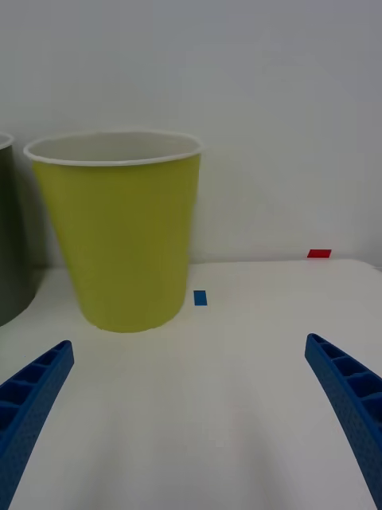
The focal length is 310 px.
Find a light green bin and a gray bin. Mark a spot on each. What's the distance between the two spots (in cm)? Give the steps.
Light green bin: at (119, 238), depth ≈ 33.7 cm
Gray bin: at (12, 238), depth ≈ 40.0 cm
Offset across the image ≈ 15.3 cm
Depth offset = 40.0 - 33.7 = 6.3 cm
Distance = sqrt(offset across the image^2 + depth offset^2) = sqrt(15.3^2 + 6.3^2) = 16.5 cm
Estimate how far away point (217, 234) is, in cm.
56.0
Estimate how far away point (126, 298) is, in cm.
38.6
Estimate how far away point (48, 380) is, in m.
0.116
